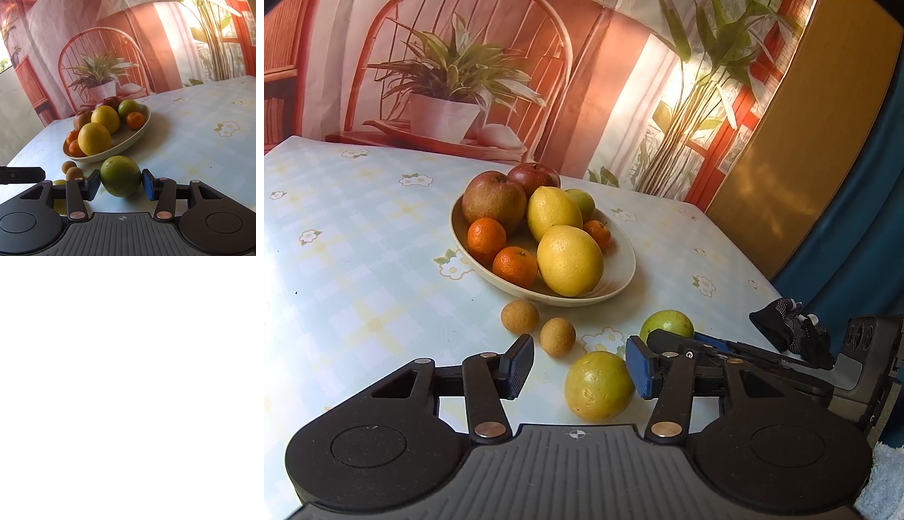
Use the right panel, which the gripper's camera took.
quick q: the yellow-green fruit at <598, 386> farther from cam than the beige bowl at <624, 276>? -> no
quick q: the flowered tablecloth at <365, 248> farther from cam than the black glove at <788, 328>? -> no
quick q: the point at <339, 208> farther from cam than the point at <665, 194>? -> no
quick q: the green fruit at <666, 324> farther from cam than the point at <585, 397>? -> yes
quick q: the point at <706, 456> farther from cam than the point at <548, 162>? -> no
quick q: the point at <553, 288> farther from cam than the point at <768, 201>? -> no
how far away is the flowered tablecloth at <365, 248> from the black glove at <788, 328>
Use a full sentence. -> The segment joining the black glove at <788, 328> and the flowered tablecloth at <365, 248> has a length of 0.513 m.
